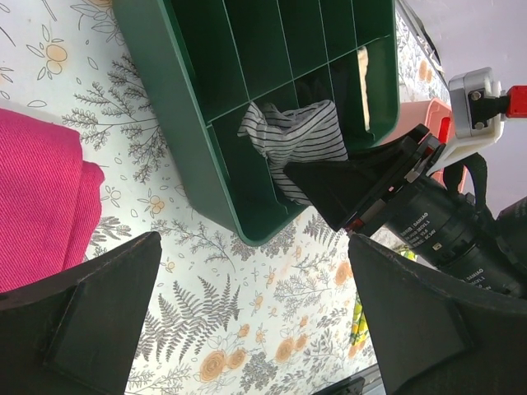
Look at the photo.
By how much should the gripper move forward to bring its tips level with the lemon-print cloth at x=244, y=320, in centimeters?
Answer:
6.7 cm or so.
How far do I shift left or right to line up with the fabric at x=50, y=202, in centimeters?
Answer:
My estimate is 13.0 cm to the left.
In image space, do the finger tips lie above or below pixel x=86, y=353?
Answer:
In the image, the finger tips are above pixel x=86, y=353.
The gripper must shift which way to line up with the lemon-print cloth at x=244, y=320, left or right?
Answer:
Left!
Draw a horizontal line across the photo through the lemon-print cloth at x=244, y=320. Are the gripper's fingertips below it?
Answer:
No.
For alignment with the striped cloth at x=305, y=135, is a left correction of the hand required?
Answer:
No.
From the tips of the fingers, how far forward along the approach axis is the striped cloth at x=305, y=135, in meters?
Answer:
About 0.144 m along the axis.
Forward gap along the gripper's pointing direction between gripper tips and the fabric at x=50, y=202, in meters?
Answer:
I'd say 0.047 m.
